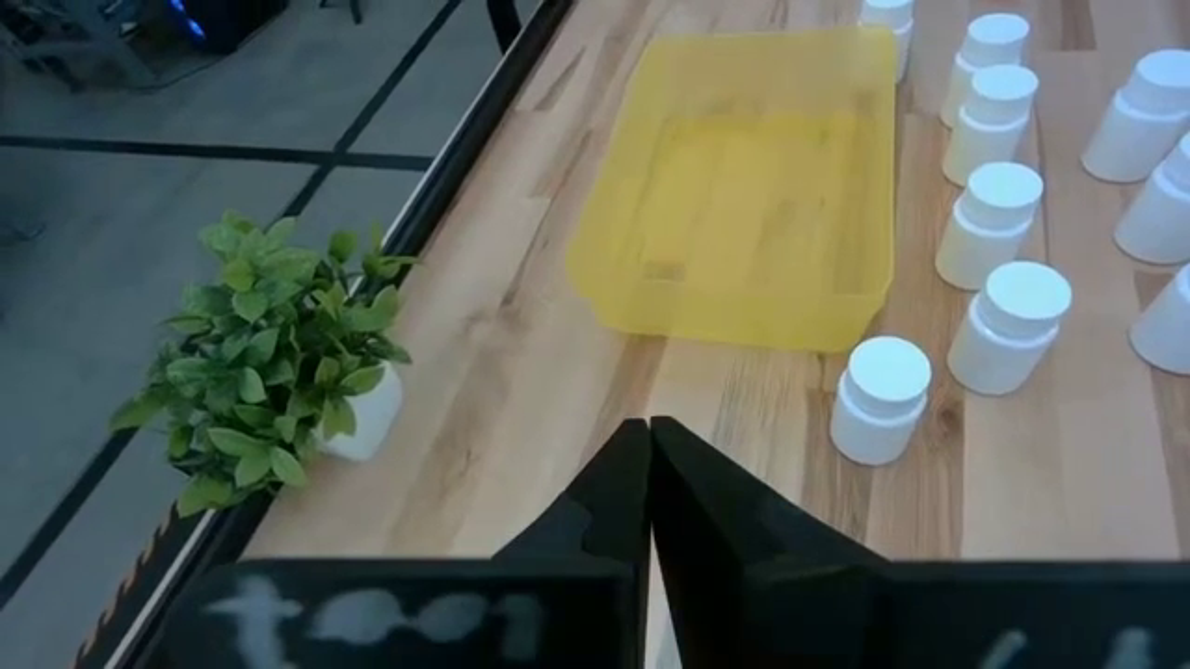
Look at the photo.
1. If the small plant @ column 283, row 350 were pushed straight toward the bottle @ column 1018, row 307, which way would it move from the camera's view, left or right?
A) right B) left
A
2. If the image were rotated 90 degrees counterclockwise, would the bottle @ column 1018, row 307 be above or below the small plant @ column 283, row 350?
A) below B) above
B
